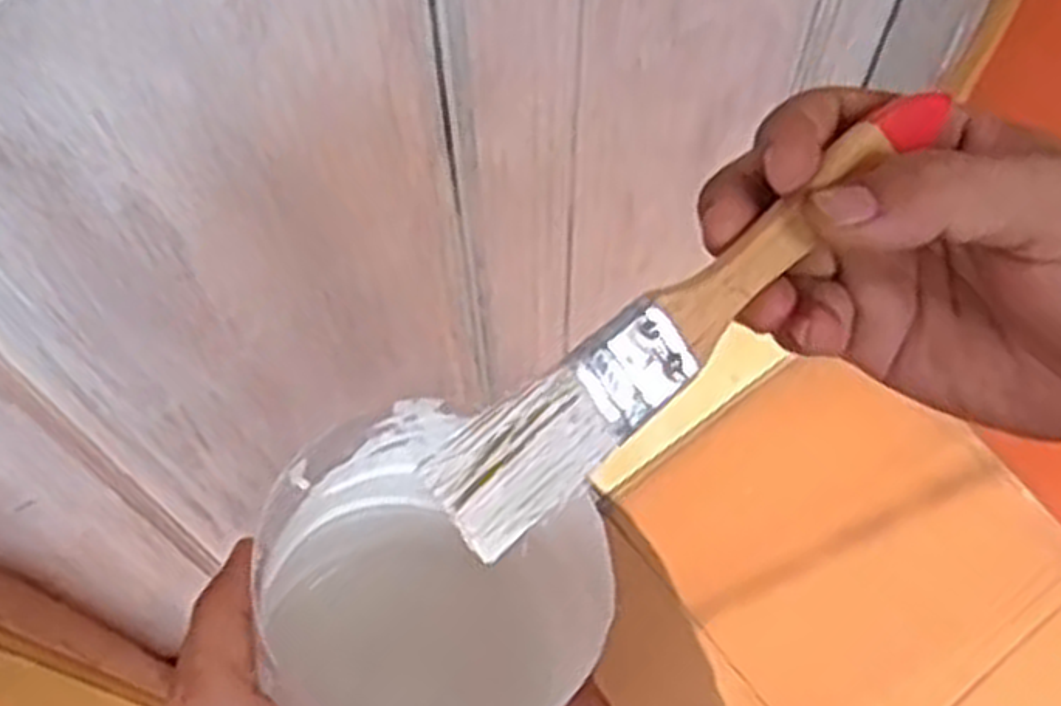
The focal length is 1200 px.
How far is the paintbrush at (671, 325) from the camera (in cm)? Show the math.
Edge pixels: (448, 517), (951, 106)
Physical span parallel to the image plane ≈ 14.8 cm
Apparent span = √((951 − 448)² + (517 − 106)²) = 650 px
Distance = focal length × physical span ÷ apparent span = 1200 × 14.8 ÷ 650 = 27.3 cm
